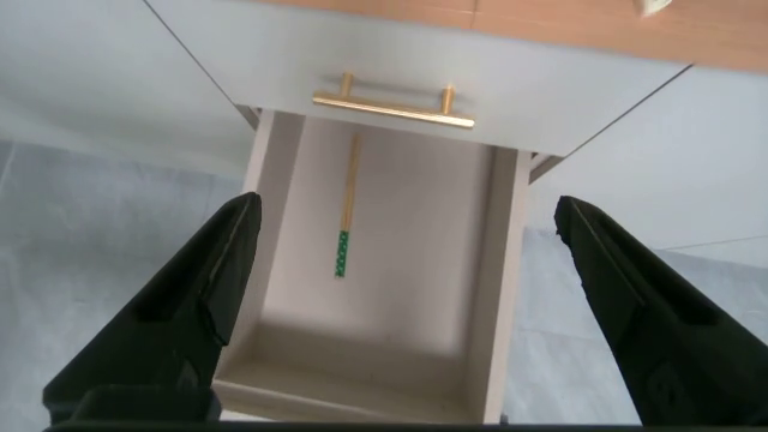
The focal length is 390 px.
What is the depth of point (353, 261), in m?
0.594
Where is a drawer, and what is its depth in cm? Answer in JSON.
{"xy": [543, 94], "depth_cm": 32.3}
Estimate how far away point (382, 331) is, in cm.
58.5
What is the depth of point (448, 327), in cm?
57.7
